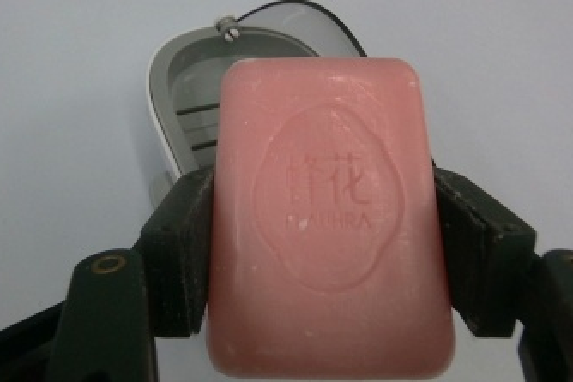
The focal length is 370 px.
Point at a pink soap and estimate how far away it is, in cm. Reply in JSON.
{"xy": [331, 310], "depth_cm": 6.8}
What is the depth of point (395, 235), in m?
0.071
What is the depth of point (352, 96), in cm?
7.8
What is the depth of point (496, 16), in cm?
24.9
